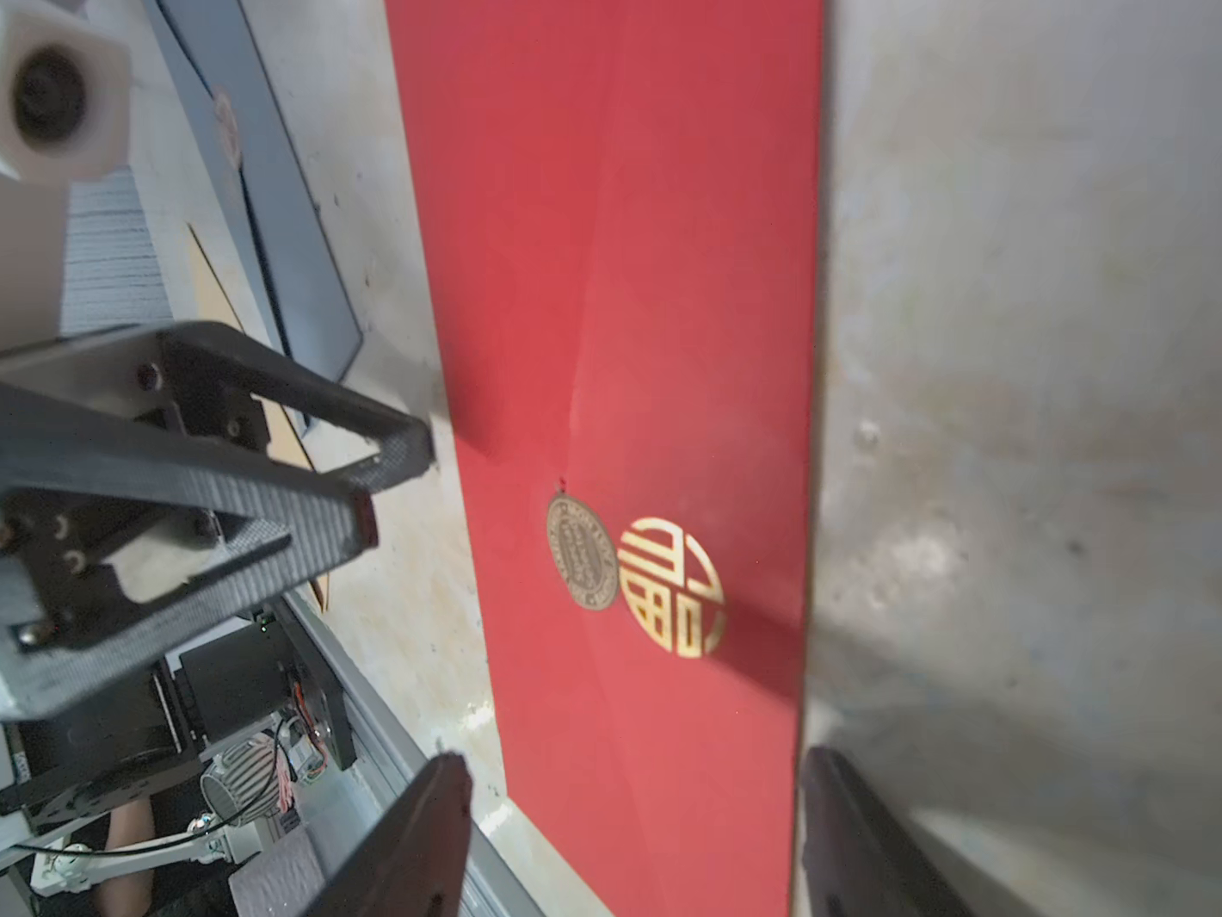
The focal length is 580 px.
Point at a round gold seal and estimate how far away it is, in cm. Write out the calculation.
Position in the image: (579, 542)
Edges: (555, 496), (609, 604)
Span in pixels = √((609 - 555)² + (604 - 496)²) = 121 px
True span ≈ 2.4 cm
Depth = focal length · true span / span in pixels = 580 · 2.4 / 121 = 11.5 cm
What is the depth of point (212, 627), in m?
0.127
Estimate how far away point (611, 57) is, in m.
0.086
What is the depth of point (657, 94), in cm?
8.1
